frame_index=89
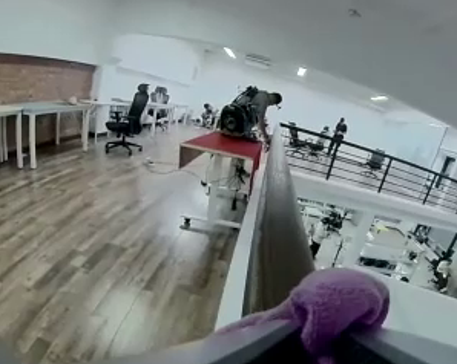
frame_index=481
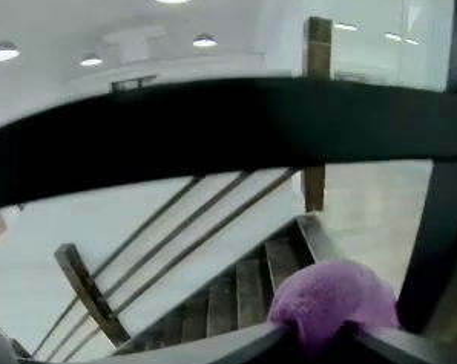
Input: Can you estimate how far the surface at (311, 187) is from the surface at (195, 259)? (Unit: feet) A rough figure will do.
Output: Around 3 feet.
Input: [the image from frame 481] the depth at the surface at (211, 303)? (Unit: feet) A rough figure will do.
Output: Around 5 feet.
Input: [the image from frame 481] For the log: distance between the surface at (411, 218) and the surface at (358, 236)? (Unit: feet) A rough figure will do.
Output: Around 2 feet.
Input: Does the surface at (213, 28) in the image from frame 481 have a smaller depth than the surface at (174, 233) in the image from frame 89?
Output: No.
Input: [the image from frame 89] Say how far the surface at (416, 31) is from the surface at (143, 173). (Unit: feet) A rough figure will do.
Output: Around 17 feet.
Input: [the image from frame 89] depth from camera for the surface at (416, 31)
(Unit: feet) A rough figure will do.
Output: Around 9 feet.
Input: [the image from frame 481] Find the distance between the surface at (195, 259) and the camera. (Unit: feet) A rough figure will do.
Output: Around 6 feet.
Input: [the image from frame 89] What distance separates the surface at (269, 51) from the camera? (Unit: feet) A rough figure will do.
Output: Around 14 feet.
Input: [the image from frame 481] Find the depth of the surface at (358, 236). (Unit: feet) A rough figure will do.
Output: Around 4 feet.
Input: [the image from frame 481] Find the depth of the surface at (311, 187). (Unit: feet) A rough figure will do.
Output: Around 5 feet.
